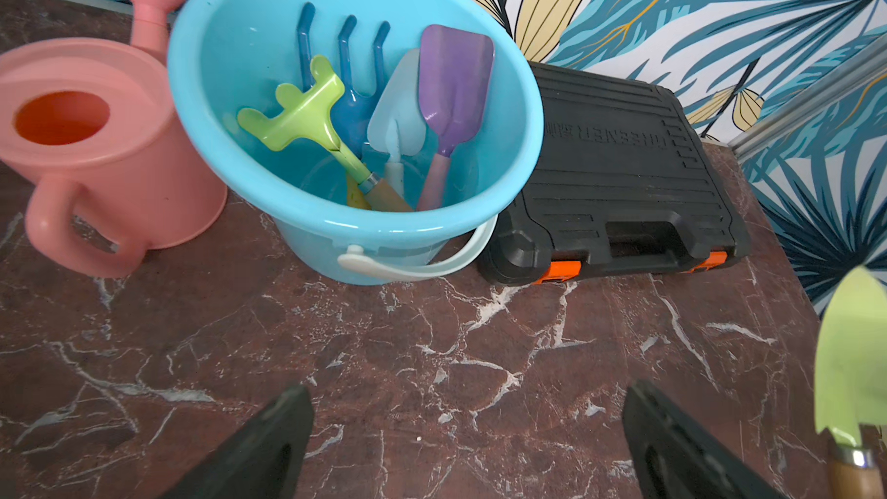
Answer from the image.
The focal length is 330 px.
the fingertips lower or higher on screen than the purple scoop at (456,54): lower
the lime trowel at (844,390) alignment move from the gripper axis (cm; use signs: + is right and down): 24.0, 10.2
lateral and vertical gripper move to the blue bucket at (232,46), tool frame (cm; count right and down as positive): -14.4, -8.1
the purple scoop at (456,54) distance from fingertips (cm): 25.2
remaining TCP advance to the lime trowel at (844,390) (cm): 7.4
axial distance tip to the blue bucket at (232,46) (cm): 15.9
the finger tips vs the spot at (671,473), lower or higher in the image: higher
